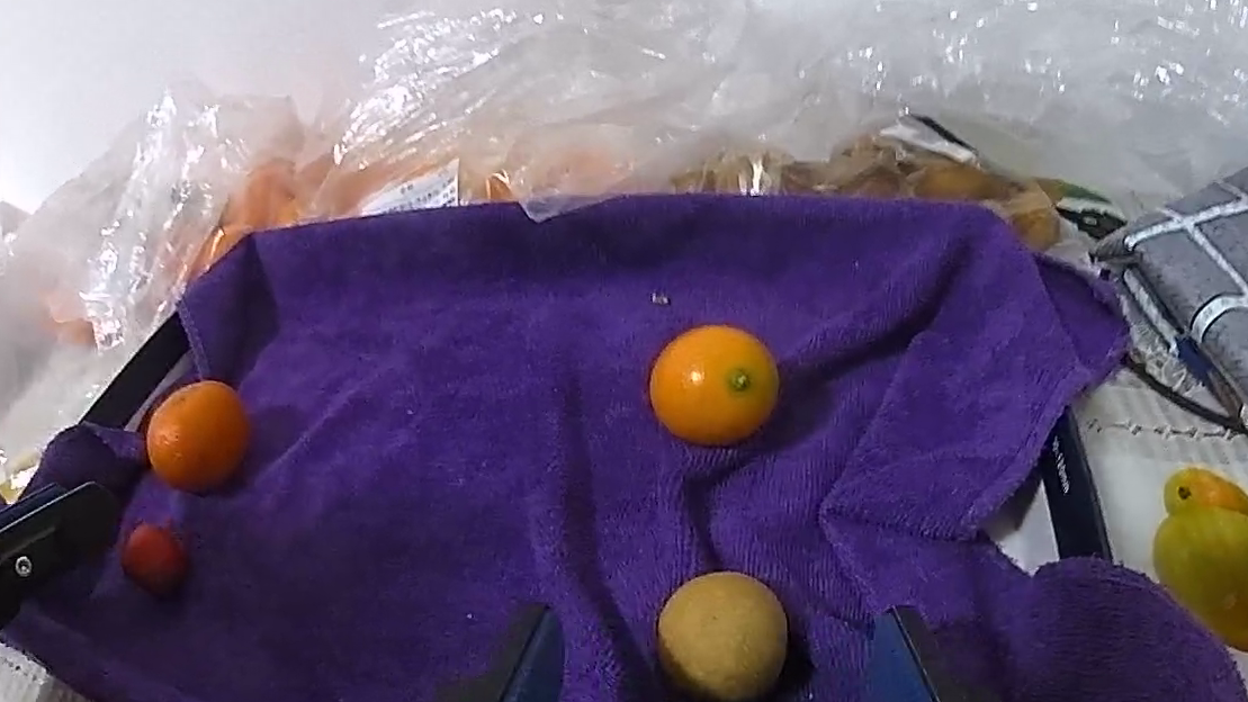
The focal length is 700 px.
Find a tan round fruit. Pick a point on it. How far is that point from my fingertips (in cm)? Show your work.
Where the fingertips would meet: at (723, 633), depth ~ 12.9 cm
Tan round fruit: at (719, 633), depth ~ 12.8 cm
Forward = object depth - fingertip depth = 12.8 - 12.9 = -0.1 cm
Right of the fingertips ~ -0.1 cm
Down from the fingertips ~ 0.0 cm
Straight-line distance = sqrt(forward**2 + right**2 + down**2) = sqrt((-0.1)**2 + (-0.1)**2 + 0.0**2) = 0.1 cm
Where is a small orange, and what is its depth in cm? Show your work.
Pixel: (714, 385)
Edge pixels: (648, 385), (778, 385)
Span in pixels = 778 - 648 = 130 px
Physical span ~ 3.3 cm
Depth = focal length * physical span / span in pixels = 700 * 3.3 / 130 = 17.8 cm
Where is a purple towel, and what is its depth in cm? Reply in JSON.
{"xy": [464, 451], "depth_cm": 19.5}
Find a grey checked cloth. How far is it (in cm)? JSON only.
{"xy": [1220, 273], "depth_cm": 18.4}
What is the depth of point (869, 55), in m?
0.199
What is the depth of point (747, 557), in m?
0.159
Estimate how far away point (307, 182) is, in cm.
26.6
